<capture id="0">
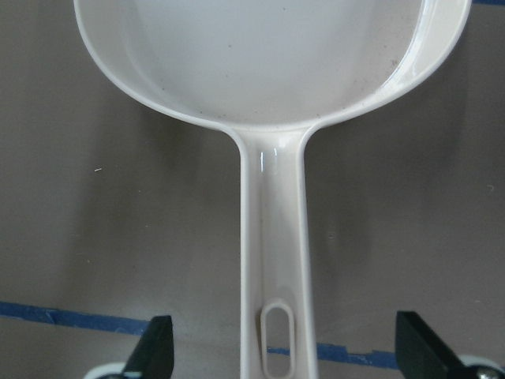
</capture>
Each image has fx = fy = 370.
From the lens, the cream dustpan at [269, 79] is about 0.24 meters away.
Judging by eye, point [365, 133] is 0.23 meters from the camera.
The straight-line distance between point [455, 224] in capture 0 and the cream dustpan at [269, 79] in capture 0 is 0.15 meters.
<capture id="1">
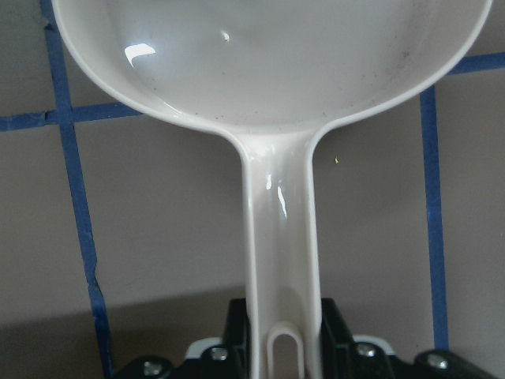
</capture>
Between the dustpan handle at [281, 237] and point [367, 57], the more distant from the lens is point [367, 57].
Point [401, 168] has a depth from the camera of 0.25 meters.
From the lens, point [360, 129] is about 0.24 meters away.
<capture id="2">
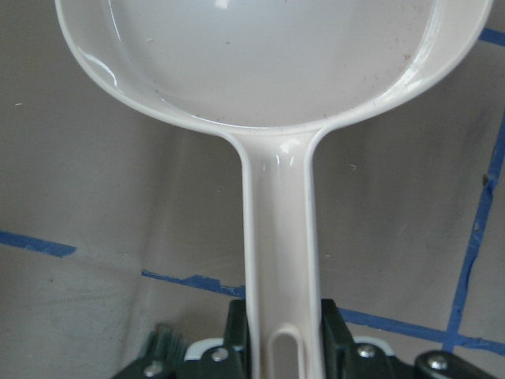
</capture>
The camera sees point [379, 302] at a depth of 0.28 meters.
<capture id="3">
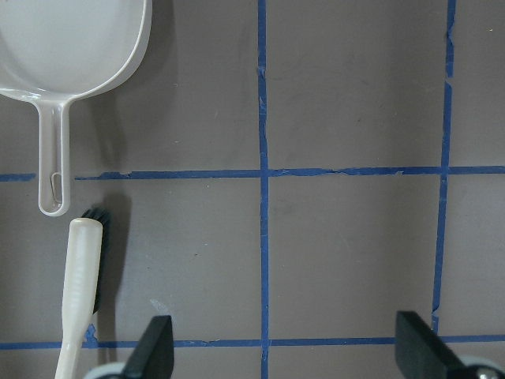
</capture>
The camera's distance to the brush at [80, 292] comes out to 0.45 meters.
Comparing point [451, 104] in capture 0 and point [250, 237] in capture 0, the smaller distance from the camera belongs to point [250, 237] in capture 0.
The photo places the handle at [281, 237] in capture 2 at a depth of 0.15 meters.
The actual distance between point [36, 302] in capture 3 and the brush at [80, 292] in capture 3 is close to 0.11 meters.
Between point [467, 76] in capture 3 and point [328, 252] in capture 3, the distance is 0.29 meters.
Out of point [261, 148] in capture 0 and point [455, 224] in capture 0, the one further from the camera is point [455, 224] in capture 0.
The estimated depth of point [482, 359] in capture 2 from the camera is 0.29 meters.
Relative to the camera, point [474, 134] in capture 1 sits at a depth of 0.24 meters.
